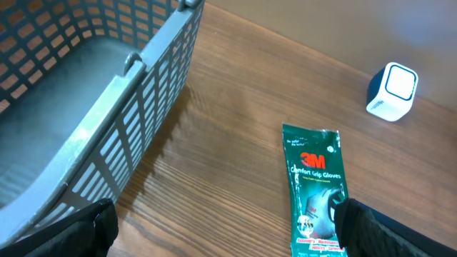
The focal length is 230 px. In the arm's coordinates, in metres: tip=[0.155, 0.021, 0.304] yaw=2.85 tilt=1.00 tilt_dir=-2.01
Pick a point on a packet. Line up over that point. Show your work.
Packet: at (318, 188)
Where the gripper would land: (184, 248)
Error right in the picture: about 0.246 m
Error up in the picture: about 0.109 m
Picture right, in the arm's axes = (cos(yaw), sin(yaw)) = (cos(2.85), sin(2.85)) = (-0.958, 0.287)
Picture up, in the arm's axes = (-sin(yaw), cos(yaw)) = (-0.287, -0.958)
Move = error right * picture right + error up * picture up = 0.246 * (-0.958, 0.287) + 0.109 * (-0.287, -0.958) = (-0.267, -0.034) m
Target = tip + move = (0.155, 0.021) + (-0.267, -0.034) = (-0.112, -0.013) m
Length of the move = sqrt((-0.267)^2 + (-0.034)^2) = 0.269 m
Lined up to begin with (within 0.02 m)? 0.269 >= 0.02, so no
